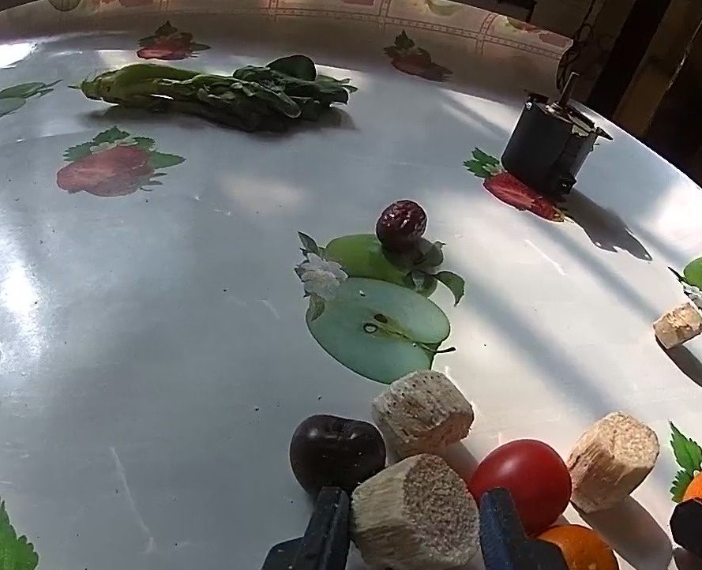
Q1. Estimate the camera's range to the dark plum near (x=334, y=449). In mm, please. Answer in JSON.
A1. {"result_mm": 126}

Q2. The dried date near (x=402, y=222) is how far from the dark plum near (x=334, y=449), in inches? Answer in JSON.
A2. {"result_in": 5.0}

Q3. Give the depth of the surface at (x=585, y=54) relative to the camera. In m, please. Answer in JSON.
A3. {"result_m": 1.229}

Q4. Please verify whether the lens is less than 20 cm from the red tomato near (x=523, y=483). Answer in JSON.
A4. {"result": true}

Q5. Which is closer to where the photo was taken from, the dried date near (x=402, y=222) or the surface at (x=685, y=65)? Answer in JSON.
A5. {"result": "dried date near (x=402, y=222)"}

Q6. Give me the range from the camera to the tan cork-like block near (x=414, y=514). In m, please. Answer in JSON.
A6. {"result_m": 0.106}

